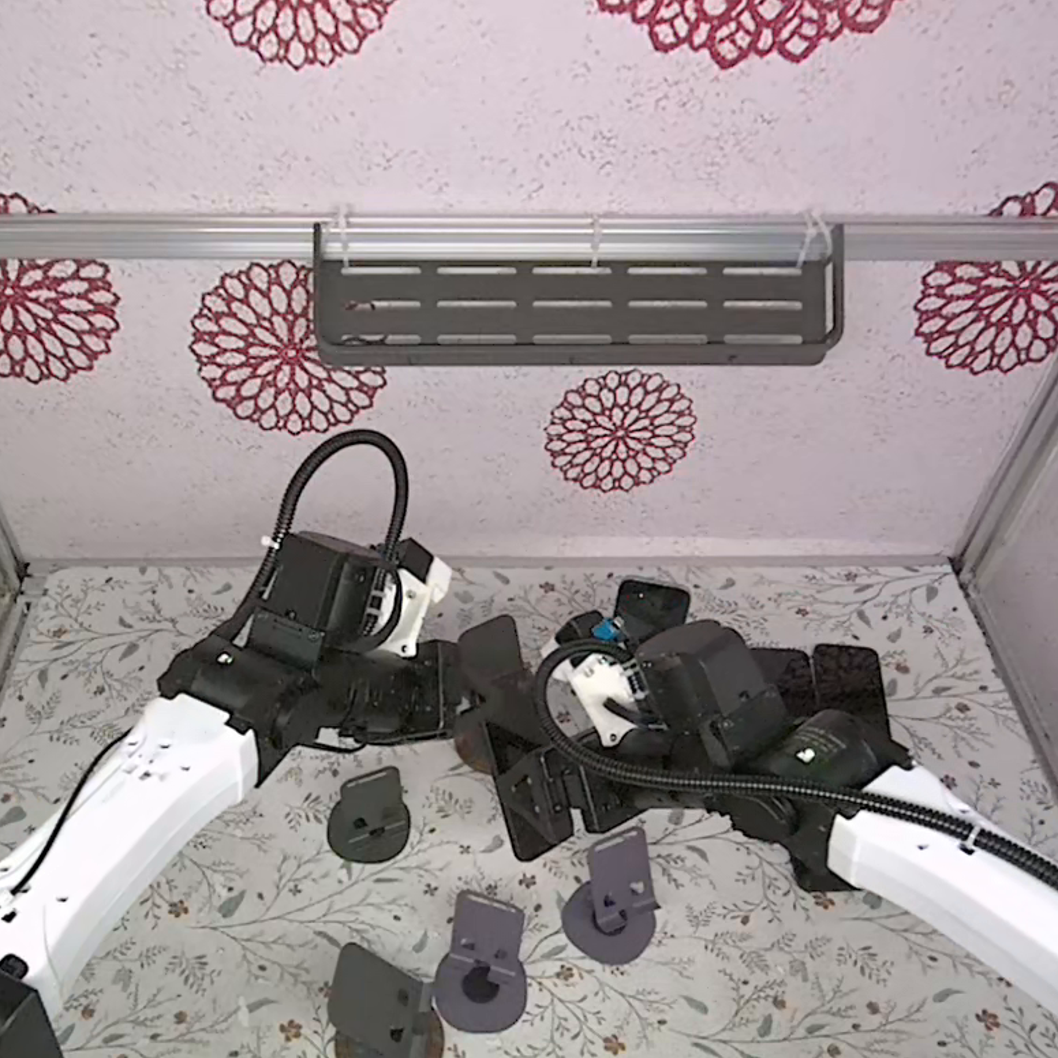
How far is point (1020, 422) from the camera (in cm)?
113.1
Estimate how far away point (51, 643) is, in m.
1.18
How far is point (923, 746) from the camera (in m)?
1.07
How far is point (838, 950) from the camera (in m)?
0.93
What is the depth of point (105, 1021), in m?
0.89
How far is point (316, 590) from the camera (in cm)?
62.1
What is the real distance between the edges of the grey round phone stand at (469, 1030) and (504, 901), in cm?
14.4
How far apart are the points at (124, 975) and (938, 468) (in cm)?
104.2
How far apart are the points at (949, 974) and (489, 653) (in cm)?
51.1
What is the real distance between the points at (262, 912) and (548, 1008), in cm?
27.8
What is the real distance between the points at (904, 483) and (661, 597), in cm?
41.9
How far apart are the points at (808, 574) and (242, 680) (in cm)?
86.5
